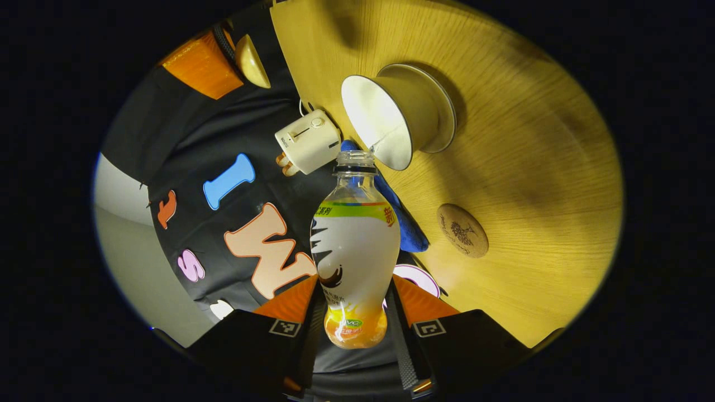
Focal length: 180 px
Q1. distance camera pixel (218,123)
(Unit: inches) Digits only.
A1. 24

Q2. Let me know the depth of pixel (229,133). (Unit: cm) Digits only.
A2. 65

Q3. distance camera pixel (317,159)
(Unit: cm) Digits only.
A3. 51

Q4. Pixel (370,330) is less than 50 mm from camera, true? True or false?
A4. false

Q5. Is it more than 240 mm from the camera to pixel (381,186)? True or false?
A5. true

